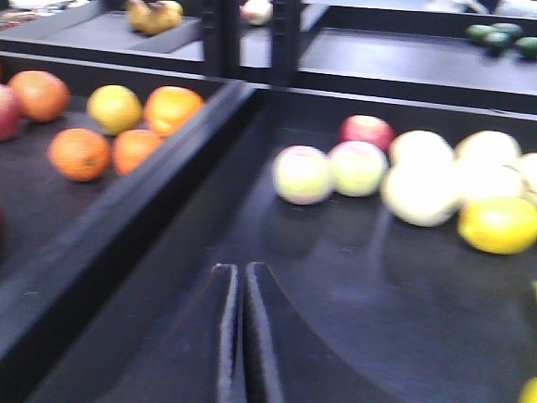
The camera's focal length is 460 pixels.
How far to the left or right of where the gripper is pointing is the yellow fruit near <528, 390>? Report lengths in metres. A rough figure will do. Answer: 0.22m to the right
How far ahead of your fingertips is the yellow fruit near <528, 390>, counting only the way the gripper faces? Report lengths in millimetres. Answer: 165mm
